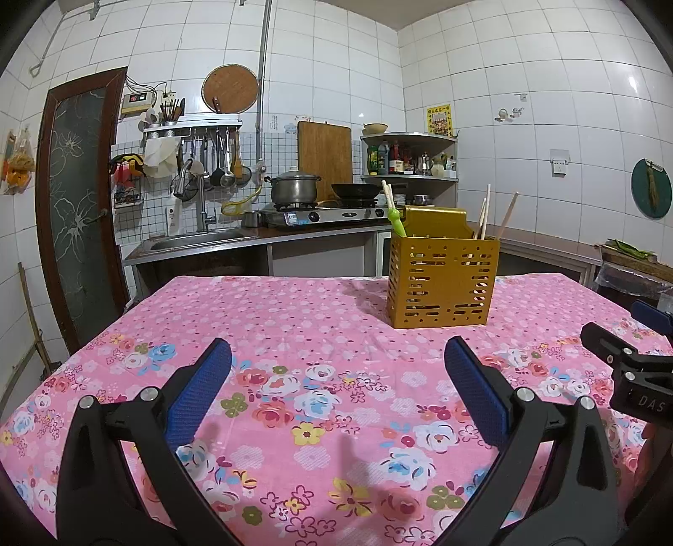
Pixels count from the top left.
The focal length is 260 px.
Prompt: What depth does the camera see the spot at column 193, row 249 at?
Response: 34.3 inches

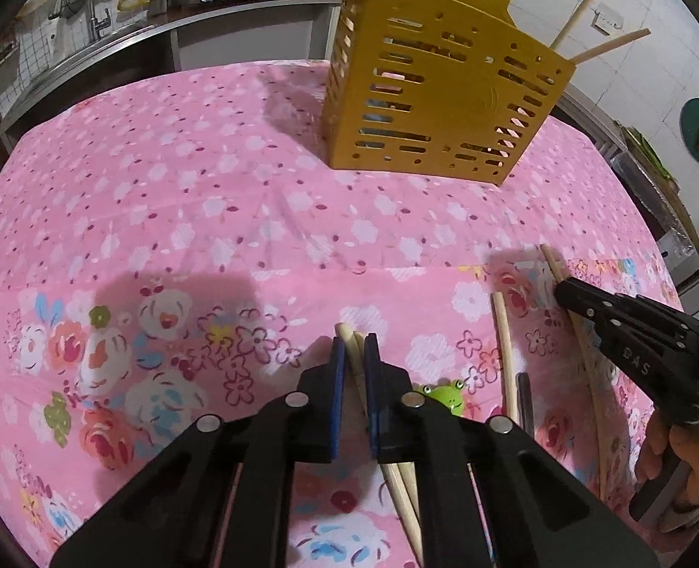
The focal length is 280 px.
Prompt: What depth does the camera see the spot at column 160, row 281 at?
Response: 4.9 inches

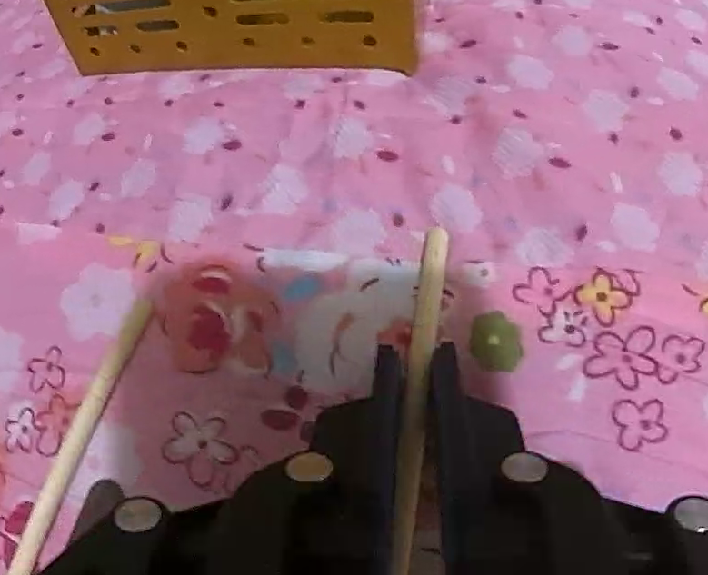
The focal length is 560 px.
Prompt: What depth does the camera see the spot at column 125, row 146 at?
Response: 7.2 inches

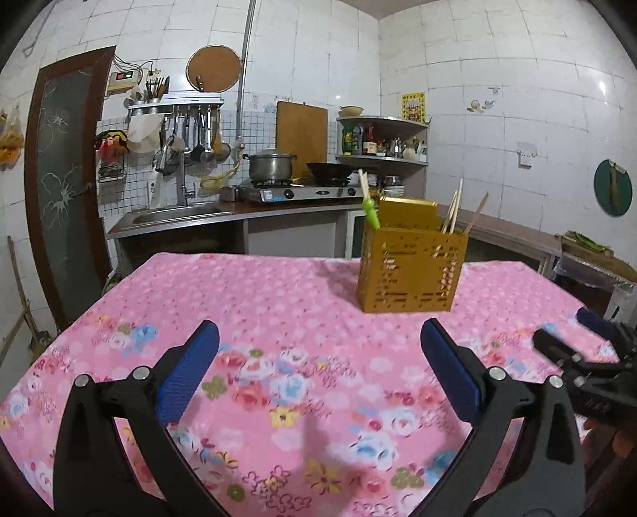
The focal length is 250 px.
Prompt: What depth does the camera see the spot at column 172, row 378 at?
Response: 2.6 inches

